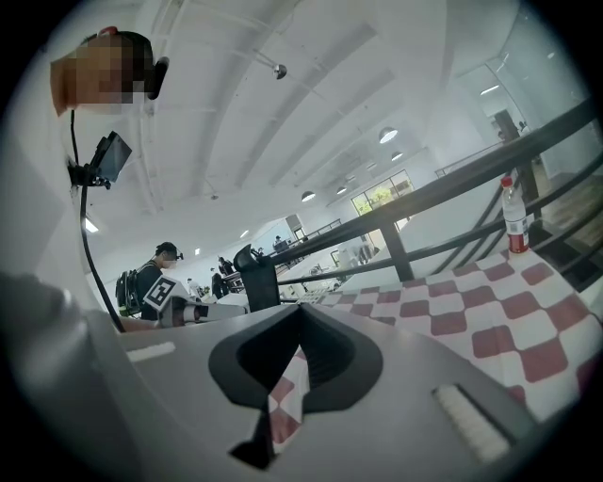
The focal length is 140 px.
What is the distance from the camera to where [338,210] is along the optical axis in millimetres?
6005

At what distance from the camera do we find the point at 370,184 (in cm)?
581.8

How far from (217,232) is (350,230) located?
4974mm

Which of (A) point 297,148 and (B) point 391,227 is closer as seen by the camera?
(B) point 391,227

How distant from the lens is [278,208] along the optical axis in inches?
217.04

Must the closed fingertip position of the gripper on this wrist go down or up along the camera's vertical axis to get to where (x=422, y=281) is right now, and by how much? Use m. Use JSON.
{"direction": "down", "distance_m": 0.107}

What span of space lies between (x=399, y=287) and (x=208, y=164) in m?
4.120

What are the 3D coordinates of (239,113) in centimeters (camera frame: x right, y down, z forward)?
(-129.0, -256.8, 225.3)

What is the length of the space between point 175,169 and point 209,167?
86.7 cm

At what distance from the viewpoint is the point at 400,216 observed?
494mm

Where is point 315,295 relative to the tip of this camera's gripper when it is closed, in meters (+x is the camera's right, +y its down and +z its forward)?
(0.080, 0.274, 0.664)

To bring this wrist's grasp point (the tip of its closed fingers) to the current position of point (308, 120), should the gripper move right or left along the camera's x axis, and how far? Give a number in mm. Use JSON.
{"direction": "right", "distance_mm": 177}

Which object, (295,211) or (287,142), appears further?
(295,211)

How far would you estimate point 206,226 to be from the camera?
13.927 ft

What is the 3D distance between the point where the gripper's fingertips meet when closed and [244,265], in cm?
109.0

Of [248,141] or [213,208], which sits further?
[213,208]

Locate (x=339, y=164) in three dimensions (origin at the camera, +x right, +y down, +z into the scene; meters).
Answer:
(1.543, -3.015, 5.399)

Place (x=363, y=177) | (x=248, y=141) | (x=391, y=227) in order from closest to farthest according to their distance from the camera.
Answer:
(x=391, y=227) < (x=248, y=141) < (x=363, y=177)

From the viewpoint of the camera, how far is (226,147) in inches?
114.08

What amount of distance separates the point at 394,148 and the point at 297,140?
3.886 metres

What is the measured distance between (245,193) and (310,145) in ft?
9.149

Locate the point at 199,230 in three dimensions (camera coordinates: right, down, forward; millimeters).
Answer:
(-3403, -238, 4122)

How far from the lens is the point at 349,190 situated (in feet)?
20.072

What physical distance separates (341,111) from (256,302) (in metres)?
4.737

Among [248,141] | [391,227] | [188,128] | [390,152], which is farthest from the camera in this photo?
[390,152]

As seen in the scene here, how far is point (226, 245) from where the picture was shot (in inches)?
185.09

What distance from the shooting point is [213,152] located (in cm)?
272.6
